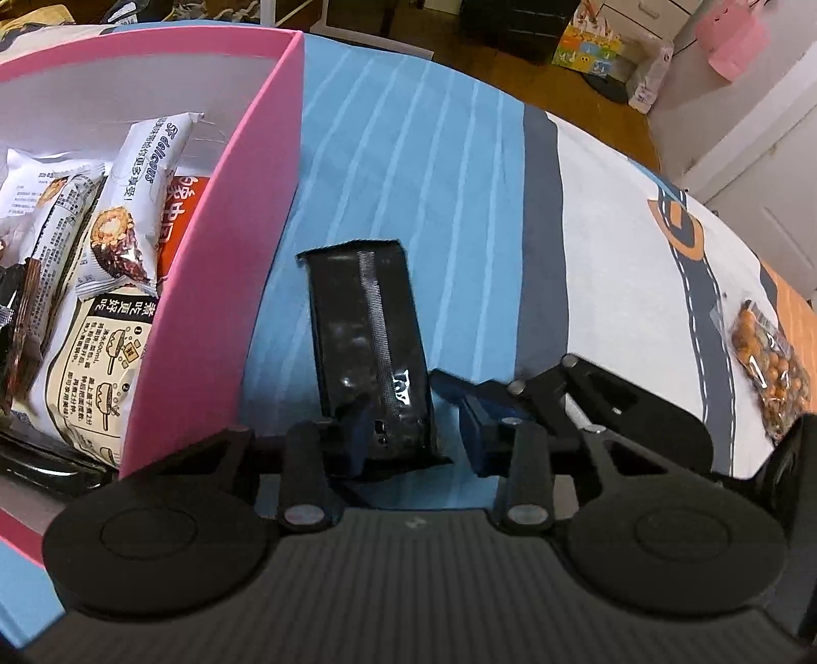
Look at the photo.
The bed cover @ (543, 245) sits, compared with the pink box @ (199, 72), to the right in the photo.
direction to move the pink box @ (199, 72) to reach the black snack pack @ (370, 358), left or right: right
toward the bed cover @ (543, 245), the camera-relative depth direction for the pink box @ (199, 72): farther
The black snack pack is the target; the vertical direction the bed cover @ (543, 245) needs to travel in the image is down.
The way the black snack pack must go, vertically in the frame, to land at the pink box @ (199, 72) is up.
